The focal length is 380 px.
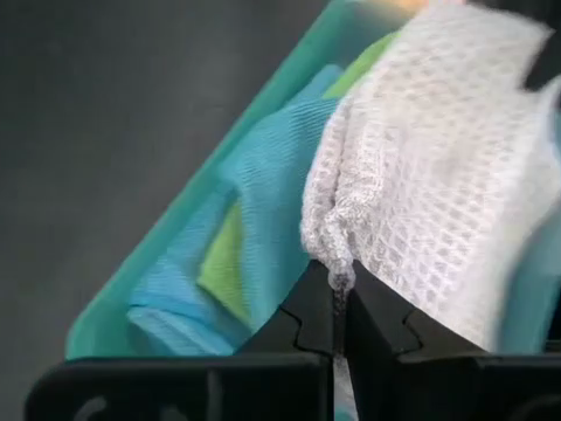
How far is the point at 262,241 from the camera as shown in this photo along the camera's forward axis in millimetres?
170

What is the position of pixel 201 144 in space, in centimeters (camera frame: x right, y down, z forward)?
(-4.9, -4.1, 24.1)

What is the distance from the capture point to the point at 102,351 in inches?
6.39

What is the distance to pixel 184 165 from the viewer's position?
23.5 cm

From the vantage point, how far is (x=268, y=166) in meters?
0.180

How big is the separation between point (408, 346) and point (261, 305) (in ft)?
0.359

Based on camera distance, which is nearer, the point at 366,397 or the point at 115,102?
the point at 366,397

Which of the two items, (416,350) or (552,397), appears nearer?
(552,397)

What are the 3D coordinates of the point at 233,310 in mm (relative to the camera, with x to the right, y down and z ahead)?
(-21, 45, 171)

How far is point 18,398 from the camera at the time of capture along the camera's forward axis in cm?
18.7

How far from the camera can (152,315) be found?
16.9 centimetres

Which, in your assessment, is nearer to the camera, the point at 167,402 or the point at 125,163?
the point at 167,402

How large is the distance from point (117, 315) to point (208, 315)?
39 millimetres

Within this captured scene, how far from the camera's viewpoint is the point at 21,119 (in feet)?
0.716

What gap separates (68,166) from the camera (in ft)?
0.717

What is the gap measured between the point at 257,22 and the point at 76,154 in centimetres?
15.3

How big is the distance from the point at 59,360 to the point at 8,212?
82mm

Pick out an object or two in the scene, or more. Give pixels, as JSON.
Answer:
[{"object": "grey-white towel", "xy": [437, 164]}]
